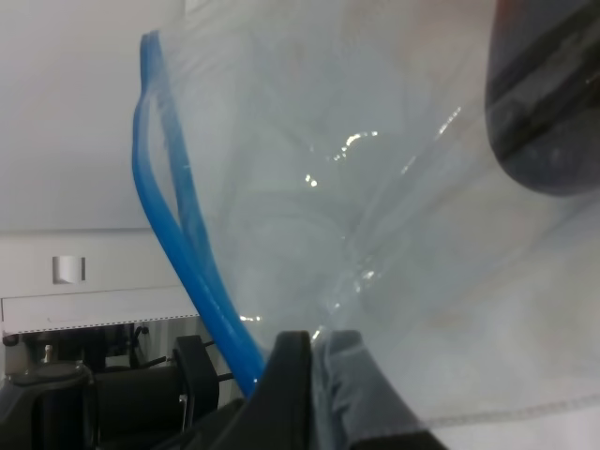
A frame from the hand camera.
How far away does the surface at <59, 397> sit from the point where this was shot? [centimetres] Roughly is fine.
54 cm
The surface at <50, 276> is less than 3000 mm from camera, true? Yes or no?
yes
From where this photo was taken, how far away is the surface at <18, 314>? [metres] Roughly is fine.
1.55 m
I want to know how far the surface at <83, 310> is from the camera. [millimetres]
1584 mm
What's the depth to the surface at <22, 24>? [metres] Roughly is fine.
0.76 m
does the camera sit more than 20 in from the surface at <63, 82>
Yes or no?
yes
